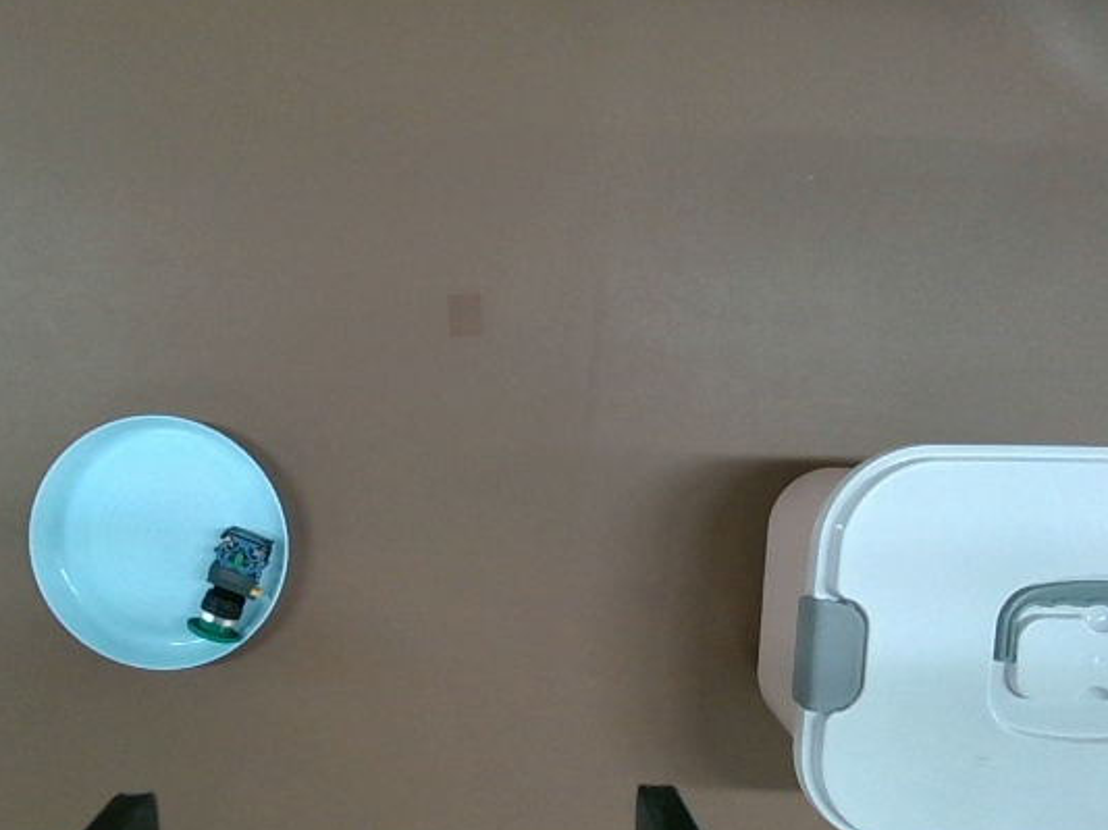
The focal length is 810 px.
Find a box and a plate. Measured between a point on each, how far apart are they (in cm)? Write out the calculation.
Box: at (967, 677), depth ≈ 45.6 cm
Plate: at (115, 521), depth ≈ 58.4 cm
Difference in the image plane ≈ 54.6 cm
Depth difference = 58.4 - 45.6 = 12.8 cm
Straight-line distance = √(difference in the image plane² + depth difference²) = √(54.6² + 12.8²) = 56.1 cm
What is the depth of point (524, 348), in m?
0.580
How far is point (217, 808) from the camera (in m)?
0.614
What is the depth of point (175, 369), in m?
0.578
